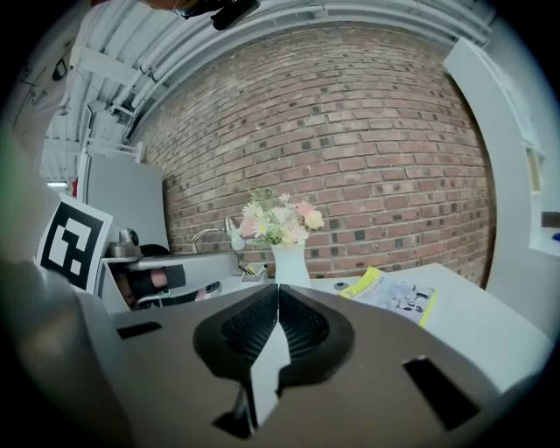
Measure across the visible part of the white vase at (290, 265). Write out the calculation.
Physical size ≈ 6.4 cm
Edge pixels: (276, 268), (305, 264)
Size in pixels = √((305 − 276)² + (268 − 264)²) = 29 px
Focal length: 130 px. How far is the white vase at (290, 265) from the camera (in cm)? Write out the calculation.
Depth = focal length × physical size / size in pixels = 130 × 6.4 / 29 = 28.7 cm
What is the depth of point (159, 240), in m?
0.68
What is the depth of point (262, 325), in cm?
8.4
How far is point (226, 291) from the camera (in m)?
0.52
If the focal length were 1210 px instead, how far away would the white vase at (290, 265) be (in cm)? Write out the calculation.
Depth = focal length × physical size / size in pixels = 1210 × 6.4 / 29 = 267.0 cm
